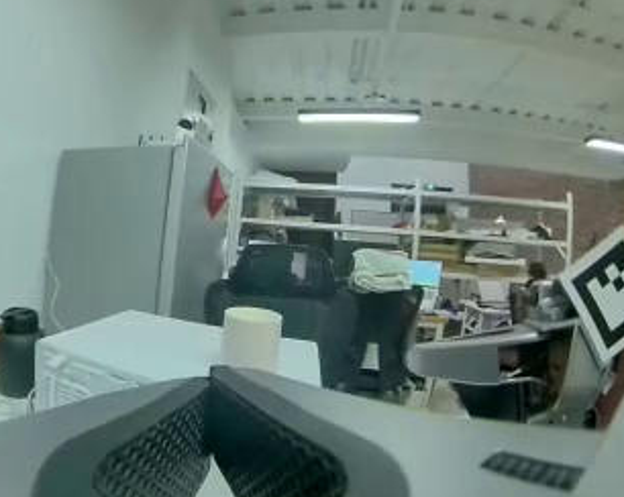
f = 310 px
Between pixel (223, 259) and pixel (478, 92), what's the distance? [metres]

3.27 m

Straight-line distance, pixel (457, 80) to pixel (382, 300)? [metres]

2.41 m

Tell me the distance between the camera and pixel (141, 231). [metres]

0.83 m

between pixel (223, 259) and pixel (264, 357) which is further from camera

pixel (223, 259)

